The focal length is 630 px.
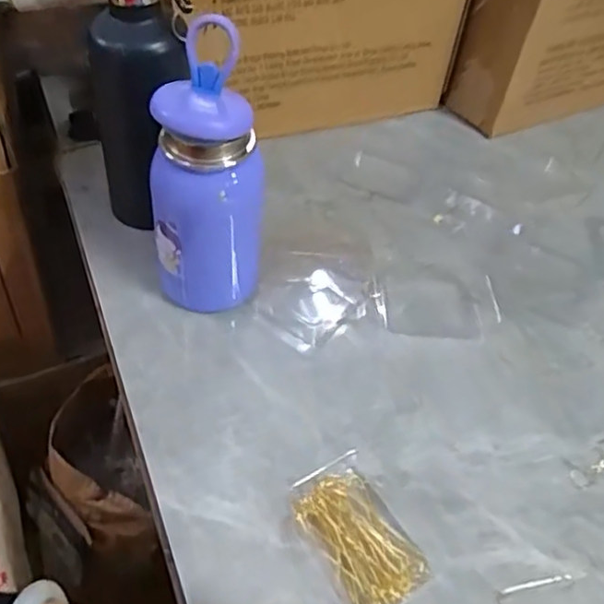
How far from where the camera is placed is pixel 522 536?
387 millimetres

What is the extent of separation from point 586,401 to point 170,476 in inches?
10.88

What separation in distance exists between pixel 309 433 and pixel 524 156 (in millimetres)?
381

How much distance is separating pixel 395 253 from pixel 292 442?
18.5 centimetres

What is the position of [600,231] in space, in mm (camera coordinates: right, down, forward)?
(254, -64, 571)

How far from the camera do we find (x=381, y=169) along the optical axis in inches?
23.35

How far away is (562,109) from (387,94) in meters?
0.190

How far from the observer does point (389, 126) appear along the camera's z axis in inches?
25.27

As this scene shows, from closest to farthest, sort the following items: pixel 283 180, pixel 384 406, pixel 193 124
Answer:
pixel 193 124
pixel 384 406
pixel 283 180

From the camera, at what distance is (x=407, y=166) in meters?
0.600

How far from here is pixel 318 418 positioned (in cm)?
41.7

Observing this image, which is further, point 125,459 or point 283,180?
point 125,459

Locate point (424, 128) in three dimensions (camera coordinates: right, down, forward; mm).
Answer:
(123, -179, 644)

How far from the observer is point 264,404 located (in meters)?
0.422

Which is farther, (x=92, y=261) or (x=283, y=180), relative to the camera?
(x=283, y=180)

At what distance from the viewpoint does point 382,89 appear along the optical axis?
621mm

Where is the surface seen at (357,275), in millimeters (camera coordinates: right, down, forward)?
(40, -23, 492)

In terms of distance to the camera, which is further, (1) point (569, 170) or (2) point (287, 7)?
(1) point (569, 170)

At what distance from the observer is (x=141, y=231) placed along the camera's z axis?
20.27 inches

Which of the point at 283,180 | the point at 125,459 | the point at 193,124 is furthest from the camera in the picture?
the point at 125,459

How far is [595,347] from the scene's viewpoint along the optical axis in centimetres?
48.2

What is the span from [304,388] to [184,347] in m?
0.088
